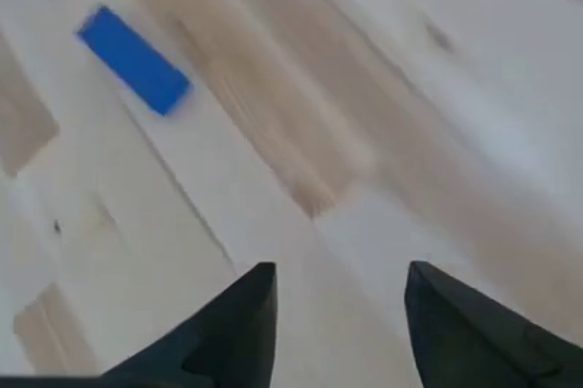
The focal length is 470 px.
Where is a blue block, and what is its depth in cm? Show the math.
Pixel: (135, 61)
Edge pixels: (119, 76), (148, 43)
Size in the image = √((148 − 119)² + (76 − 43)²) = 44 px
Actual size ≈ 2.8 cm
Distance from the camera = focal length × actual size ÷ size in the image = 470 × 2.8 ÷ 44 = 29.9 cm
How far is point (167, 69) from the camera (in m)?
0.29
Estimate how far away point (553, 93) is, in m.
0.21
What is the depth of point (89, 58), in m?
0.31
